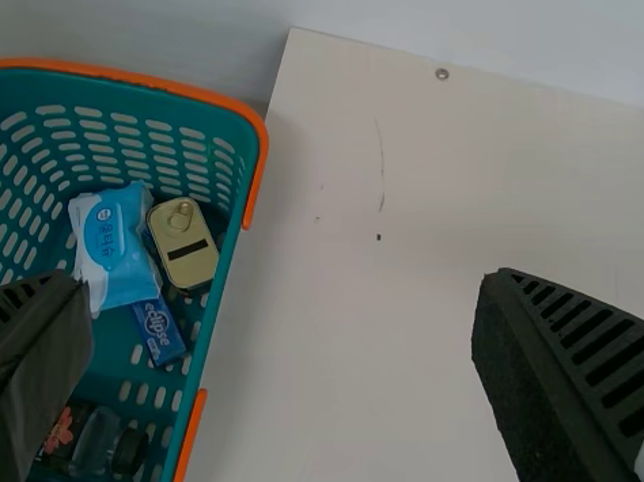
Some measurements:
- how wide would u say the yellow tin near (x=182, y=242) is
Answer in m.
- 0.056 metres
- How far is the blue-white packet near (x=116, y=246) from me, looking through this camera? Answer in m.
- 0.539 metres
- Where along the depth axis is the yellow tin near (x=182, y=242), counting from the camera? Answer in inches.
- 22.1 inches
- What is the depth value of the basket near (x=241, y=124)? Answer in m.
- 0.467 metres
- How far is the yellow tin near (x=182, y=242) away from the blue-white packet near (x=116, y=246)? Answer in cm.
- 6.6 centimetres
